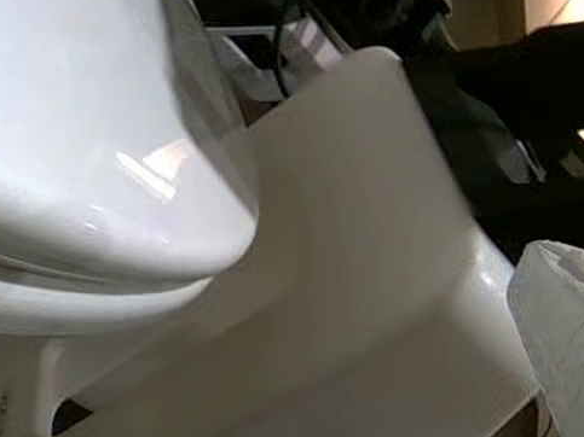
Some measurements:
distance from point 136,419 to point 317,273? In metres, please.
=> 0.082 m
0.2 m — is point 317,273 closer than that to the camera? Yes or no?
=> no
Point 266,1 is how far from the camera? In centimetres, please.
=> 52.0 cm
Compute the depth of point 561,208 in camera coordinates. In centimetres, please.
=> 24.3 cm
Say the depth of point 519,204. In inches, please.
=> 9.4 in
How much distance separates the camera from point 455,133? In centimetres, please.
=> 25.9 cm
